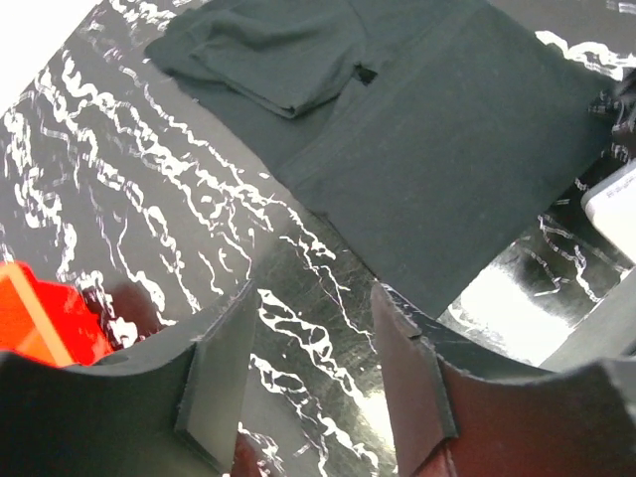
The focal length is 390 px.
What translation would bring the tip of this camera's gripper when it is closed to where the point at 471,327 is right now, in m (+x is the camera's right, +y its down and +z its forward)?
(0.121, 0.048, 0.154)

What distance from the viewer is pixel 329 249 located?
355 mm

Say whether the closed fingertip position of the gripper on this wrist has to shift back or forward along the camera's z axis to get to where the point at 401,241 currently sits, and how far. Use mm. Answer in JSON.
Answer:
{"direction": "forward", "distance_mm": 184}

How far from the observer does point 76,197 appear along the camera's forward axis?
1.553ft

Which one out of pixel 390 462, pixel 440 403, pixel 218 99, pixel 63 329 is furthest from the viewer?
pixel 218 99

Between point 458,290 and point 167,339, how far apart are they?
0.268 meters

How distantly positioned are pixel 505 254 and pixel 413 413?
25.5cm

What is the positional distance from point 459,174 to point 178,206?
28.8 cm

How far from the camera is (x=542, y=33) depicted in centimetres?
33.7

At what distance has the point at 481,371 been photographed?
2.64 inches

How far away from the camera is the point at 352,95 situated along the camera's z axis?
1.200 ft

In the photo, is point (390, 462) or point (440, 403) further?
point (390, 462)

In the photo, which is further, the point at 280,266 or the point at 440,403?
the point at 280,266

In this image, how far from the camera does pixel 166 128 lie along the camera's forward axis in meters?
0.451

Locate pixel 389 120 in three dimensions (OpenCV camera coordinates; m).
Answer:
(0.063, -0.110, 0.349)

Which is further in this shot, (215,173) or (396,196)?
(215,173)

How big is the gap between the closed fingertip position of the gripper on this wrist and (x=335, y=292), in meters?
0.197

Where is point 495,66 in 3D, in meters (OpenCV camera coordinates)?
(0.148, -0.148, 0.323)

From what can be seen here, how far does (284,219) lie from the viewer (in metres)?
0.376

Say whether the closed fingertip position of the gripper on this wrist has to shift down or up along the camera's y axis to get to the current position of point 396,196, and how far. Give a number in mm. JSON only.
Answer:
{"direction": "up", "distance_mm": 59}

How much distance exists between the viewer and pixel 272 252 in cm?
37.2

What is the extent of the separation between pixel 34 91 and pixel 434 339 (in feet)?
2.215

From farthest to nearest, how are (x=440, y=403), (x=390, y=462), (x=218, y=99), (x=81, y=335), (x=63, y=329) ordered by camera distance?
(x=218, y=99), (x=81, y=335), (x=63, y=329), (x=390, y=462), (x=440, y=403)

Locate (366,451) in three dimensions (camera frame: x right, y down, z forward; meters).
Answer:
(0.037, 0.167, 0.307)

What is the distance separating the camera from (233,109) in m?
0.420

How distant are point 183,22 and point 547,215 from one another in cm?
44.5

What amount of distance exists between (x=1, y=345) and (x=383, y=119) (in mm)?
466
